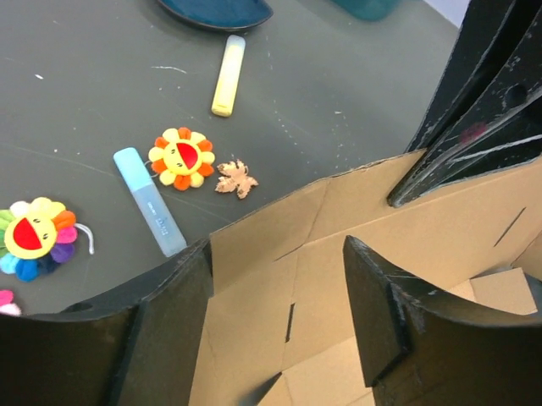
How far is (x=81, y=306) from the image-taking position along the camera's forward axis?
0.076 meters

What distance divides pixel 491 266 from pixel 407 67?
1.031 feet

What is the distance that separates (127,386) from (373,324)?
0.072 metres

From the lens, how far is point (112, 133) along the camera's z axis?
0.350 meters

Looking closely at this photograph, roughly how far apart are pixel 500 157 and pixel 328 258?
0.111 meters

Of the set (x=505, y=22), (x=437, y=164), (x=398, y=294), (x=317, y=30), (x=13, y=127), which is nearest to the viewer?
(x=398, y=294)

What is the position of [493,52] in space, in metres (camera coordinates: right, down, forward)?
(0.090, -0.062, 0.135)

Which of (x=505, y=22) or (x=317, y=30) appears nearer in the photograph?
(x=505, y=22)

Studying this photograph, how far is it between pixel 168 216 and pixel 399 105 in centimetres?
35.8

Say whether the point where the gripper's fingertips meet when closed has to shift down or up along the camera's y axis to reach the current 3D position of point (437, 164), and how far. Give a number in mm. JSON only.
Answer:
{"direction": "up", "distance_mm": 39}

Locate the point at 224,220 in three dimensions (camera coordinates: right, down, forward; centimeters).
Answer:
(-5.4, 1.8, 35.2)

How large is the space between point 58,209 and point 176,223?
10.5 cm

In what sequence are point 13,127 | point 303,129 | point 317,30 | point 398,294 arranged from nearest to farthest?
point 398,294
point 13,127
point 303,129
point 317,30

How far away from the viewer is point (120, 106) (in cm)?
36.2

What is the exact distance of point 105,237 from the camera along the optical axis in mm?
314

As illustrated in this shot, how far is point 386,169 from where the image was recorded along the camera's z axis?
0.165m

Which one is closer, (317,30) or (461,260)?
(461,260)

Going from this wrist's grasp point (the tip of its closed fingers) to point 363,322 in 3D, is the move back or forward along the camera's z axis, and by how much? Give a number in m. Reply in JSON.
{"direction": "back", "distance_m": 0.034}

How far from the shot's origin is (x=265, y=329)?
0.231 metres

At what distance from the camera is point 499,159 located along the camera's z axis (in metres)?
0.179

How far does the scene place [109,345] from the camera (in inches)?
2.41

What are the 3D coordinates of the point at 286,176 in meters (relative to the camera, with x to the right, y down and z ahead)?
(0.013, -0.032, 0.389)

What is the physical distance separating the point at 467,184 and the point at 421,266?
0.101m

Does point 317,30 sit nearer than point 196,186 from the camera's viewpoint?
No

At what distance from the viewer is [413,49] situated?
528 mm

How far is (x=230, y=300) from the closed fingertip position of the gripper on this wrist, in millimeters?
51

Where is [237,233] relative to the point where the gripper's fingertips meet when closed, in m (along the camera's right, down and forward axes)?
(-0.017, -0.006, -0.006)
